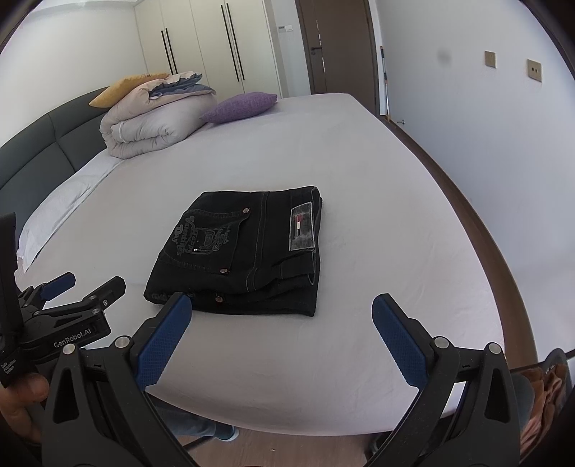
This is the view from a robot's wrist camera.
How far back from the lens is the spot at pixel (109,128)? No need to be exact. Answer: The depth of the spot at pixel (109,128) is 85 centimeters.
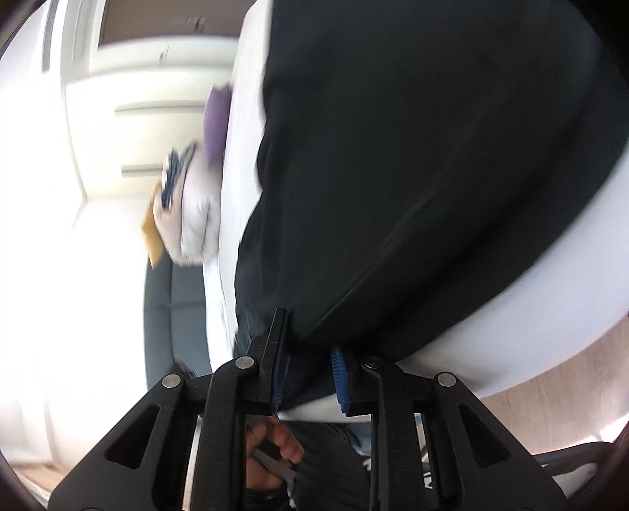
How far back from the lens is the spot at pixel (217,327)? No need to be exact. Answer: The depth of the spot at pixel (217,327) is 129 centimeters.
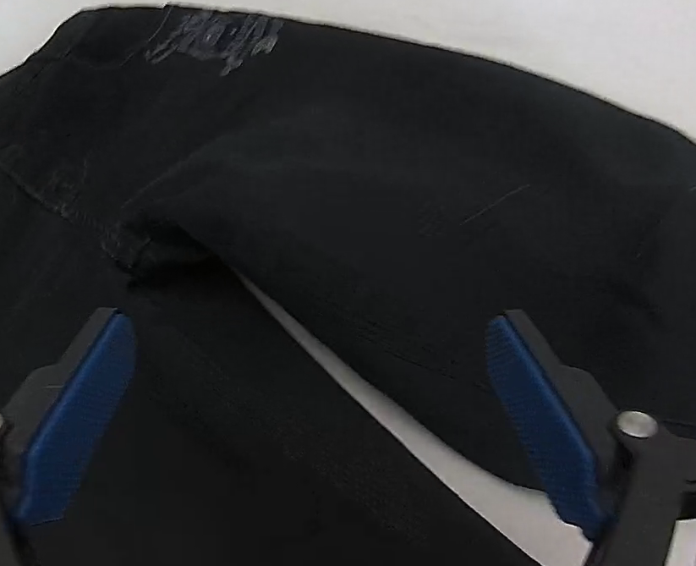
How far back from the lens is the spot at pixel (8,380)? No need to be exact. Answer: The depth of the spot at pixel (8,380) is 21 centimeters.
